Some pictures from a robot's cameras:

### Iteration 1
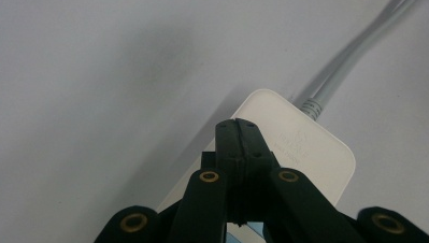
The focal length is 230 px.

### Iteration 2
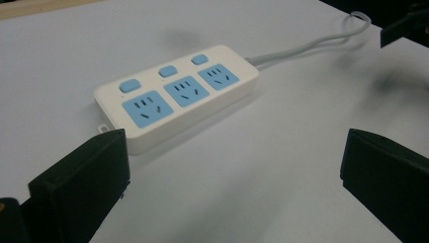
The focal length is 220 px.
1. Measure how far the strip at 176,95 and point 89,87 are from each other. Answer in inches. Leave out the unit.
4.1
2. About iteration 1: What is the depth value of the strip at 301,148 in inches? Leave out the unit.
5.0
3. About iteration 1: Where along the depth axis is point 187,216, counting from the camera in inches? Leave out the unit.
2.2
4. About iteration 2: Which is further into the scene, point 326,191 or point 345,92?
point 345,92
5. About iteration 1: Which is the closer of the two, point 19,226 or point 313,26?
point 19,226
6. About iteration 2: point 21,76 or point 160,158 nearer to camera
point 160,158
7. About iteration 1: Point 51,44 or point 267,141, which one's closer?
point 267,141
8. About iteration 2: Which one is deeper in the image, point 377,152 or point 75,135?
point 75,135
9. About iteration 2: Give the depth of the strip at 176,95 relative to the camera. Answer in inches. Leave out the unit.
8.2
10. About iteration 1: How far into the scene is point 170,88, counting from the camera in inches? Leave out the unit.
6.3
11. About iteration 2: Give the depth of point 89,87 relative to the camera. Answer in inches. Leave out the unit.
9.4
